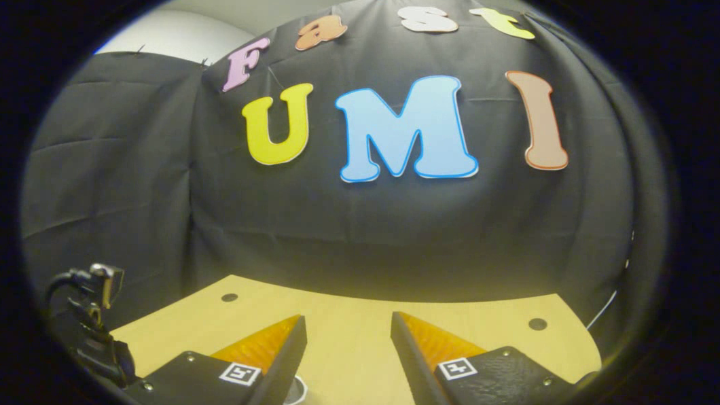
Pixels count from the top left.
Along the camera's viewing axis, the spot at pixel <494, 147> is 420 millimeters out.
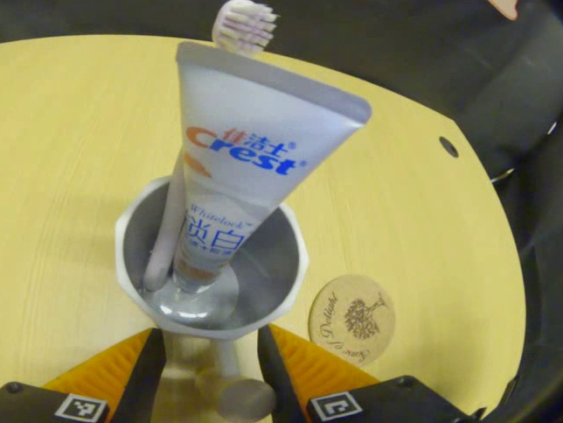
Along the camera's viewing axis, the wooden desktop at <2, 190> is 168 millimeters out.
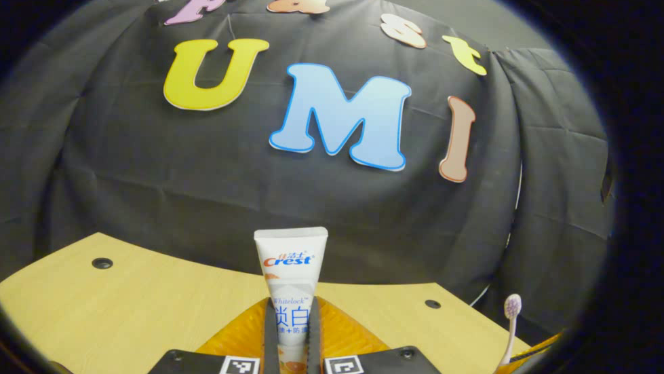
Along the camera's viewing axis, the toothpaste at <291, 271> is 88 millimeters out.
